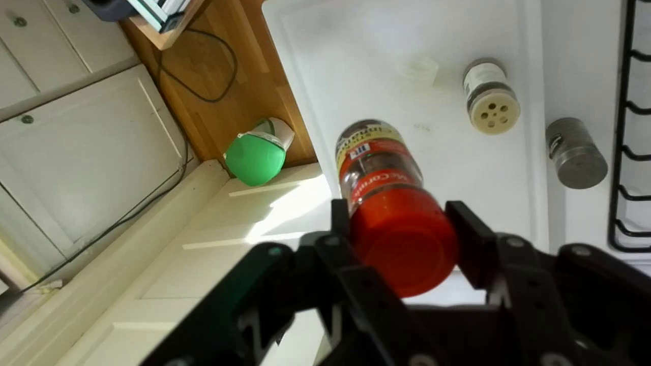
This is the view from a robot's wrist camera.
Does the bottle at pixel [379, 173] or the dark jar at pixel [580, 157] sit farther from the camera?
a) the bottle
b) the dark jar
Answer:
b
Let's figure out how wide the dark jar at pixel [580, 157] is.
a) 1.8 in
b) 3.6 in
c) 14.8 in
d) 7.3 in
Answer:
a
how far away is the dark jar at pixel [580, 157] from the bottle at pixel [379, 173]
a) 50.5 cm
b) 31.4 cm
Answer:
b
